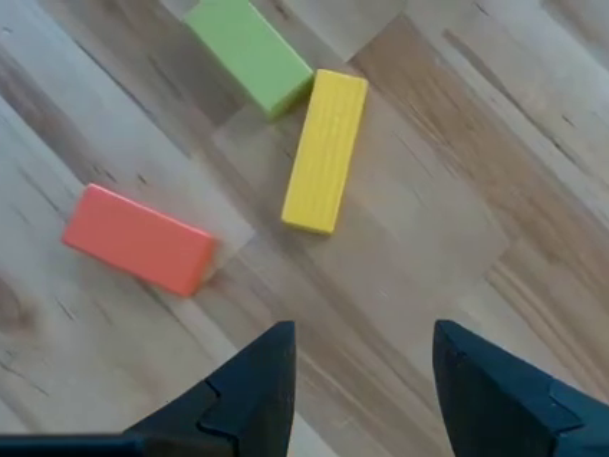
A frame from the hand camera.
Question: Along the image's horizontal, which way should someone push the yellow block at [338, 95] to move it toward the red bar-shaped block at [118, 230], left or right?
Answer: left

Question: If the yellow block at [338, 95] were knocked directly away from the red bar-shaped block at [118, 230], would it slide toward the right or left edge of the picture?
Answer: right

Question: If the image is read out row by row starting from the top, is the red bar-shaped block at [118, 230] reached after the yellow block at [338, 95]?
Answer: yes

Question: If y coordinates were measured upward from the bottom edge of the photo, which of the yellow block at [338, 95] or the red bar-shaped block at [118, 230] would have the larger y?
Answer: the yellow block

